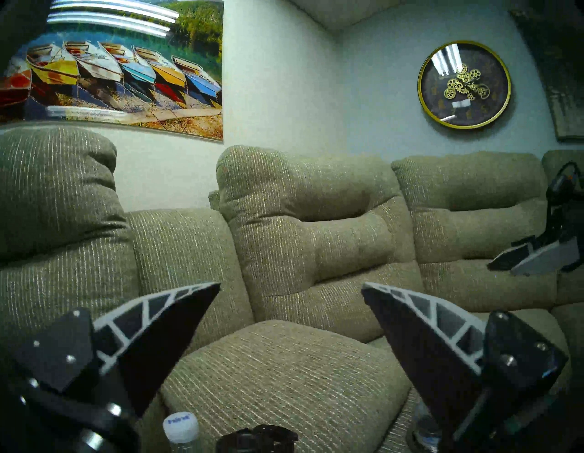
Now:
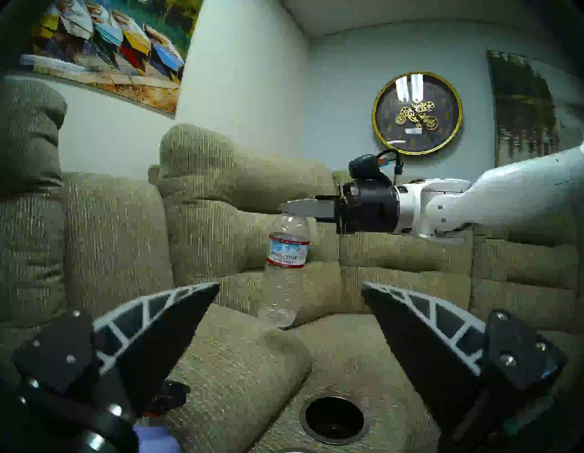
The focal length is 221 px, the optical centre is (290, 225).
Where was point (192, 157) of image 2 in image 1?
[249, 176]
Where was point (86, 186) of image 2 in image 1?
[152, 223]
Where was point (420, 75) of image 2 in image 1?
[454, 45]
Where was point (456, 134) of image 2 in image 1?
[510, 99]
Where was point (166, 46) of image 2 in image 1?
[199, 74]
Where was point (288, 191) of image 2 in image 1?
[350, 193]
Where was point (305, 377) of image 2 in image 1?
[406, 397]
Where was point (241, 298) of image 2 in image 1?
[319, 313]
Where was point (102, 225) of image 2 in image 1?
[174, 257]
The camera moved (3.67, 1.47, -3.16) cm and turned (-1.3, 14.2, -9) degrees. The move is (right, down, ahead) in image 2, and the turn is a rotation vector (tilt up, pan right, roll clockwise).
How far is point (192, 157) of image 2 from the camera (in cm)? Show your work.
In image 1: (249, 176)
Lens distortion: small
Without the rotation = (249, 176) rotated by (1.3, -14.2, 9) degrees = (198, 156)
Shift in x = 198 - 192 = 6 px, too small to triangulate
Estimated depth: about 63.1 cm
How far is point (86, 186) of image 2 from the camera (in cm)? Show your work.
In image 1: (152, 223)
Lens distortion: too large to triangulate
Estimated depth: about 46.3 cm
